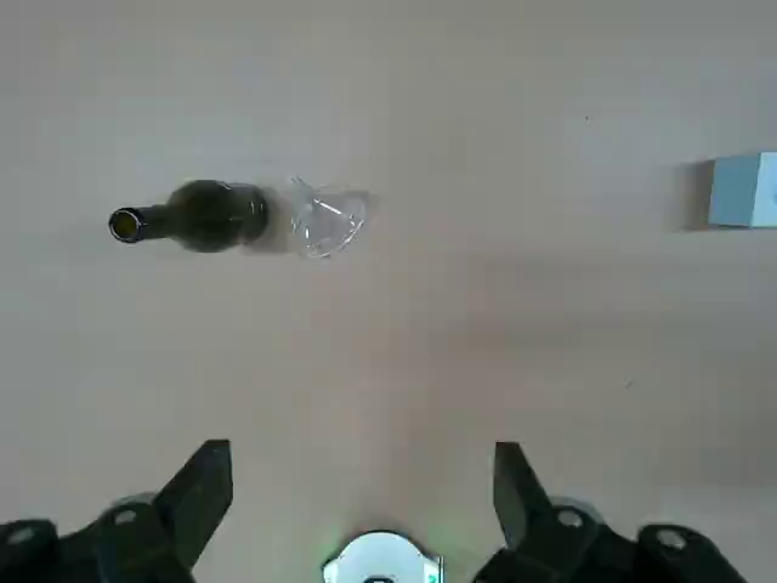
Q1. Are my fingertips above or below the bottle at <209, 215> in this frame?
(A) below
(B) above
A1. (A) below

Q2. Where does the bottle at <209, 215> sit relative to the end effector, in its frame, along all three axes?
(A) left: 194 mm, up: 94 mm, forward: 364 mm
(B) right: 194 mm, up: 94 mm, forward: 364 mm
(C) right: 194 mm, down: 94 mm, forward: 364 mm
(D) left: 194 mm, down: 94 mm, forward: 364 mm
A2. (A) left: 194 mm, up: 94 mm, forward: 364 mm

